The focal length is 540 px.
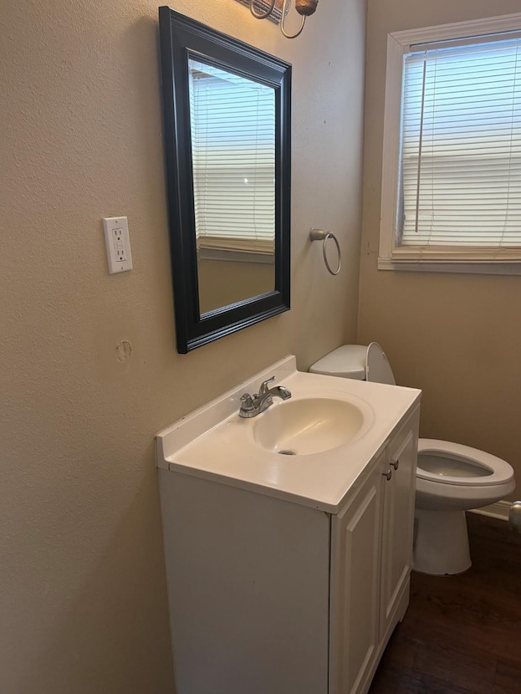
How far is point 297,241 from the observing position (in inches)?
75.4

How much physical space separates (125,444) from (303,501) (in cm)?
43

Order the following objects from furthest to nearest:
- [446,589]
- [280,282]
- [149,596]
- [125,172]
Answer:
1. [446,589]
2. [280,282]
3. [149,596]
4. [125,172]

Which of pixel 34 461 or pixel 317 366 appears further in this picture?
pixel 317 366

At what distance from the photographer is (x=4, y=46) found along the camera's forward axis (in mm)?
880

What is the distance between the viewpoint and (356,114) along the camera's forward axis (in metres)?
2.30

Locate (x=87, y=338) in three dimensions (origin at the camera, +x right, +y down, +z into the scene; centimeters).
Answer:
(-36, -2, 111)

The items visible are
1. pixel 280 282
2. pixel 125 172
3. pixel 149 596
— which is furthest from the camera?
pixel 280 282

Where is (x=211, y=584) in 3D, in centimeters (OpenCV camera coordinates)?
(-13, 61, 137)

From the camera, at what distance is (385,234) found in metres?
2.47

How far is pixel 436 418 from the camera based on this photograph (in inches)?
102

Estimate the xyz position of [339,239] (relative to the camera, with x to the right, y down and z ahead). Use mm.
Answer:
(337, -456, 2274)

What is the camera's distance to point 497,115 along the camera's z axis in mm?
2172

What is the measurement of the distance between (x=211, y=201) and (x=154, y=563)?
960mm

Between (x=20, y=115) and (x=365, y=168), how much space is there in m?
1.81

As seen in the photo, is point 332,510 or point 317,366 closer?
point 332,510

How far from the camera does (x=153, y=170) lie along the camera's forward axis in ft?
4.01

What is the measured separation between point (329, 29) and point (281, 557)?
1.81 m

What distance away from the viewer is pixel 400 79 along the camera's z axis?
7.55 ft

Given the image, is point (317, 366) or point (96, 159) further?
point (317, 366)

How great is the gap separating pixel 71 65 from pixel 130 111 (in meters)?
0.16

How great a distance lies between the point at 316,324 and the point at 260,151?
30.5 inches

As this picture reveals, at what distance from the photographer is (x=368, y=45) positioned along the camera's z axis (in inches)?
90.9
